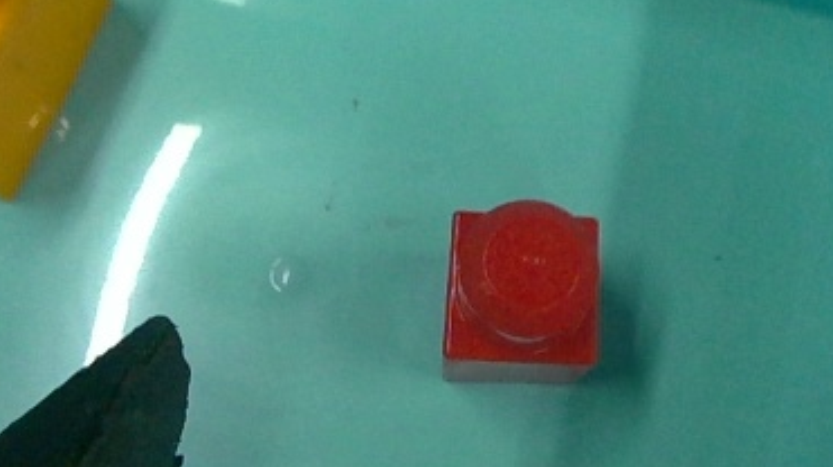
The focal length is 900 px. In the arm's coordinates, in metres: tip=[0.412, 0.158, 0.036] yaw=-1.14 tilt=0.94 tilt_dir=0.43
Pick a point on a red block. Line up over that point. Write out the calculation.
Red block: at (522, 295)
Spot straight below the gripper: (509, 454)
Error right in the picture ≈ 0.000 m
Error up in the picture ≈ 0.022 m
Picture right, in the arm's axes = (cos(yaw), sin(yaw)) = (cos(-1.14), sin(-1.14)) = (0.418, -0.909)
Picture up, in the arm's axes = (-sin(yaw), cos(yaw)) = (0.909, 0.418)
Move = error right · picture right + error up · picture up = 0.000 · (0.418, -0.909) + 0.022 · (0.909, 0.418) = (0.020, 0.009) m
Goal = tip + move = (0.412, 0.158) + (0.020, 0.009) = (0.432, 0.167) m
Distance to move = √(0.020² + 0.009²) = 0.022 m
Lined up already (within 0.02 m)? 0.022 ≥ 0.02, so no
